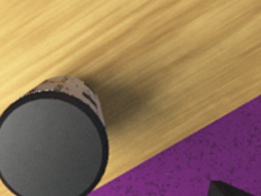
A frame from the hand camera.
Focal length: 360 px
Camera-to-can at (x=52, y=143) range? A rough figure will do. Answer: Around 19 centimetres.
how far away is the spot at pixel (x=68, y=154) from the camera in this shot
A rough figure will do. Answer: That's 19 centimetres.
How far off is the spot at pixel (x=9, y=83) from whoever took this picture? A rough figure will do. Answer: Around 30 centimetres.
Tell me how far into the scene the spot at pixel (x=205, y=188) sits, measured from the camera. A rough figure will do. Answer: Its depth is about 34 centimetres.
